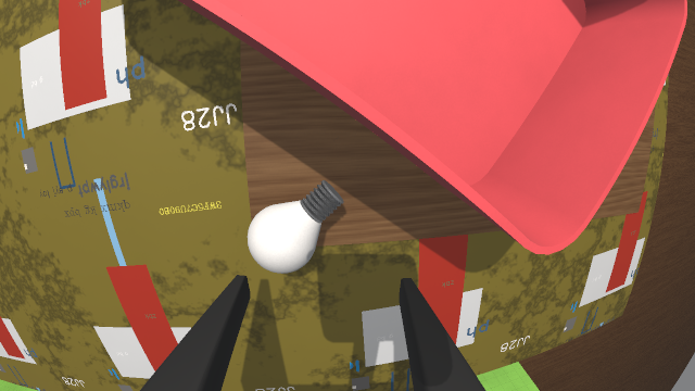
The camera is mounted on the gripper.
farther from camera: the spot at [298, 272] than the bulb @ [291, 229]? Yes.
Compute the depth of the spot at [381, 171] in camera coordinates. 6 in.
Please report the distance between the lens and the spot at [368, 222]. 7 in.
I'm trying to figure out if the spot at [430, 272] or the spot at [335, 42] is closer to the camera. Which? The spot at [335, 42].
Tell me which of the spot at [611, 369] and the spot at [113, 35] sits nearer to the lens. The spot at [113, 35].
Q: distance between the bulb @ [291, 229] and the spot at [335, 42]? 3 in.
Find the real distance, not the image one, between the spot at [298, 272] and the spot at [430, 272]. 3 in.
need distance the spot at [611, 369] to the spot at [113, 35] 115 in.
